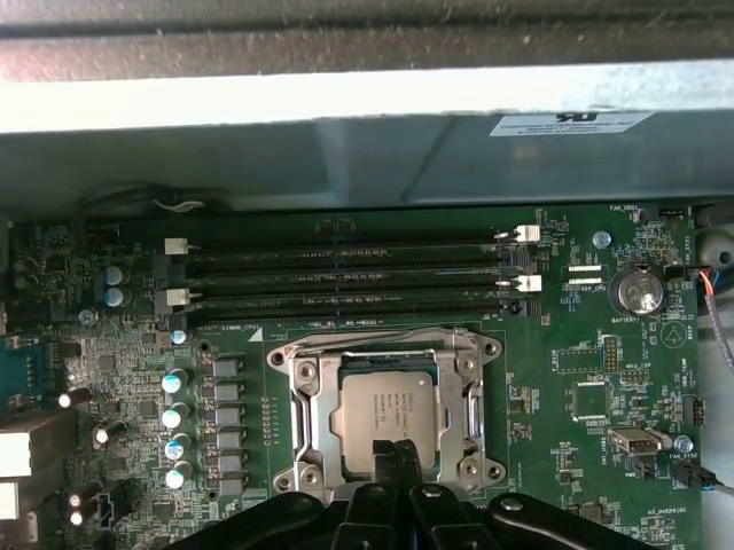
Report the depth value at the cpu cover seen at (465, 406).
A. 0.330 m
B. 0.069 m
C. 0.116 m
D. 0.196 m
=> D
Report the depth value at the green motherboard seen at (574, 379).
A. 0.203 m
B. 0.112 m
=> A
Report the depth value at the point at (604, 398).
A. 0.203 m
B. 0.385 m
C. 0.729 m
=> A
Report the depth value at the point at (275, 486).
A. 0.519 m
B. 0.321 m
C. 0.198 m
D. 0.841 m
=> C
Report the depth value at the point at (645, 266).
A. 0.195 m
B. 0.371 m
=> A
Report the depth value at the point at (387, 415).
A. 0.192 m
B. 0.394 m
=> A
